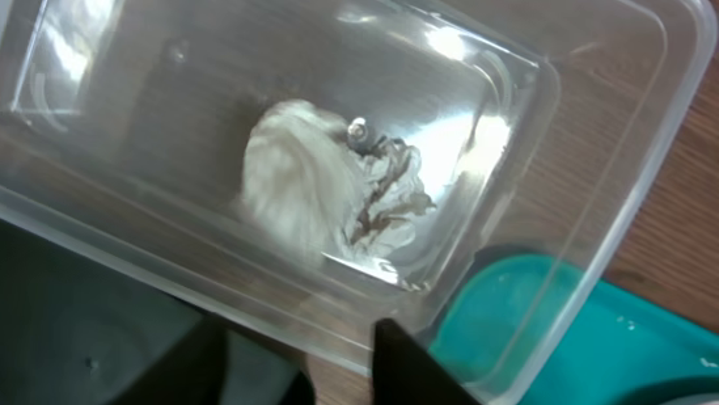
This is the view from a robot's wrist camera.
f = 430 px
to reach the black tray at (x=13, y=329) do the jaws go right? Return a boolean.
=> false
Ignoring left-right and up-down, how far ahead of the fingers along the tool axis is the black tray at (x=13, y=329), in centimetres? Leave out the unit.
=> 14.5
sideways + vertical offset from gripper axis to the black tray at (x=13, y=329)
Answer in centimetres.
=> 19.7 to the left, then 14.5 down
